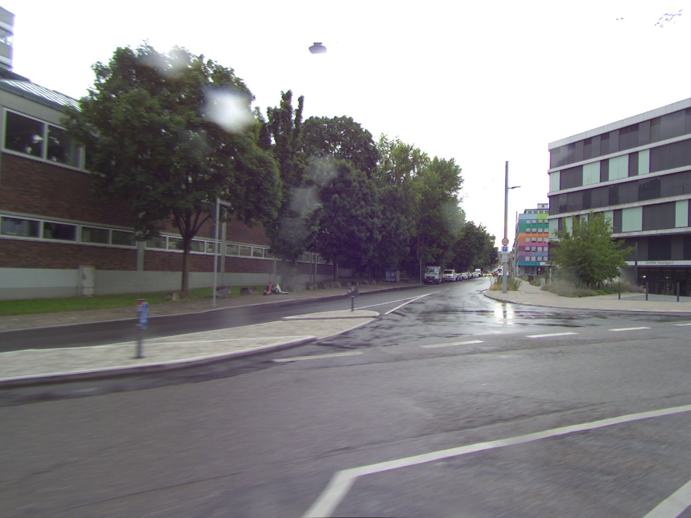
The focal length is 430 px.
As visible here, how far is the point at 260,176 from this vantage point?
1972 centimetres

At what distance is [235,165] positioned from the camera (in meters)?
19.4

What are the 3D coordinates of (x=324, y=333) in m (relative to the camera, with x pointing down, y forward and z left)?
(1.68, 10.06, 0.50)

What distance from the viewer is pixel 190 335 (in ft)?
31.4

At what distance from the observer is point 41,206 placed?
61.3ft

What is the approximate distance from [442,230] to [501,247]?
92.6 ft

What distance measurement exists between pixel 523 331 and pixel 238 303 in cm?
1173

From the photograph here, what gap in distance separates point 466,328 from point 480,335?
1171 millimetres

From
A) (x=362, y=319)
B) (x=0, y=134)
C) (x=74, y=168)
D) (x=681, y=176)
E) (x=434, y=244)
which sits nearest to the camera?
(x=362, y=319)

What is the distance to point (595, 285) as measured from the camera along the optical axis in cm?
3118

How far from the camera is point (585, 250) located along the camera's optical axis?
31.3 m

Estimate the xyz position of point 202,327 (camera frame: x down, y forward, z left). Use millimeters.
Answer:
(1680, 10947, 3634)

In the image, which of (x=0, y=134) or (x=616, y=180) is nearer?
(x=0, y=134)

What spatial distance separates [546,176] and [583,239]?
4372cm

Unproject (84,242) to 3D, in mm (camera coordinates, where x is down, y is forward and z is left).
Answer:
(-747, 20545, 12334)

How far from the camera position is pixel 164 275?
82.7 ft

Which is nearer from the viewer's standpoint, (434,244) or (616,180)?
(616,180)

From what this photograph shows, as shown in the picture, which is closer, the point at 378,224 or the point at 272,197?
the point at 272,197

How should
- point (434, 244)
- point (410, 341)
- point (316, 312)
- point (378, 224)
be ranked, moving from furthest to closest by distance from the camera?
point (434, 244) → point (378, 224) → point (316, 312) → point (410, 341)

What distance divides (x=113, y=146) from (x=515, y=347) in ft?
55.2

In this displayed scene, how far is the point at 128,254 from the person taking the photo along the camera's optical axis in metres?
22.9

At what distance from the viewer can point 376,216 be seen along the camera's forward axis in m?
44.0

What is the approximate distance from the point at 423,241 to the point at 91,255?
51.5 meters
